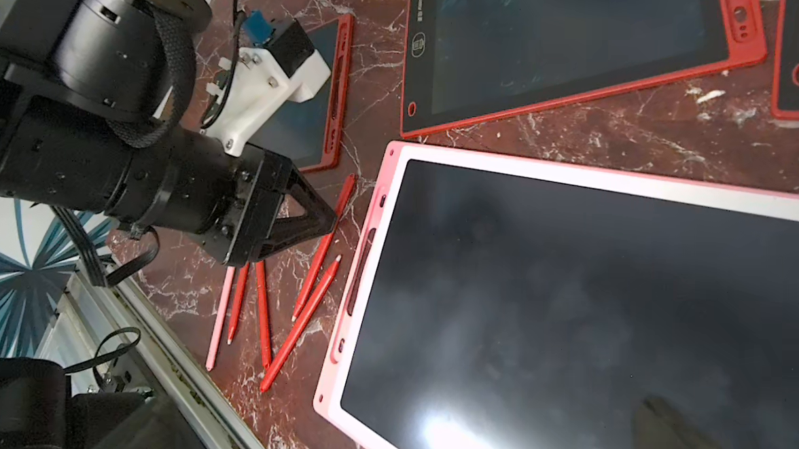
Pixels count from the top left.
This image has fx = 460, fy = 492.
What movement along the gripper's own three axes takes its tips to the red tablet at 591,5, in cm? right by 11.8 cm, up by 3.9 cm, forward by 23.8 cm
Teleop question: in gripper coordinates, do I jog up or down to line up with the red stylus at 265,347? down
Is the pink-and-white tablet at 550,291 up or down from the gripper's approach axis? down
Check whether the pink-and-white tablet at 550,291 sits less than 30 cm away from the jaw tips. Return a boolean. true
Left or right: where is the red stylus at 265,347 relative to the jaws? left
